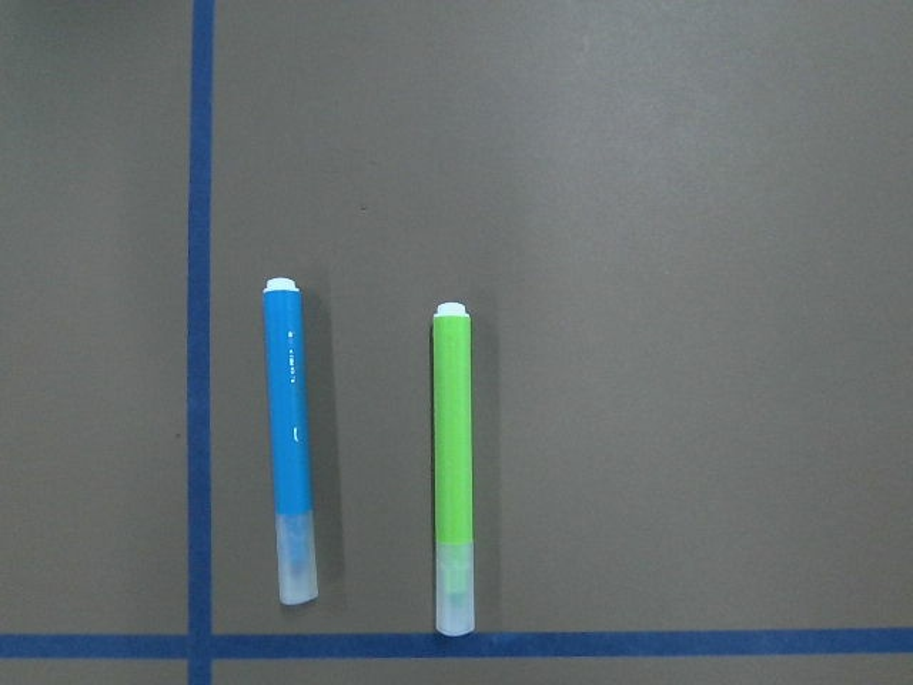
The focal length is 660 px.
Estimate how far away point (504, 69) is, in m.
0.293
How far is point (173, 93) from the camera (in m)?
0.298
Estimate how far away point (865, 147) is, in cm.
28.3
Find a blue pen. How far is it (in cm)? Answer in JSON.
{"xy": [287, 370], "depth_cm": 27.2}
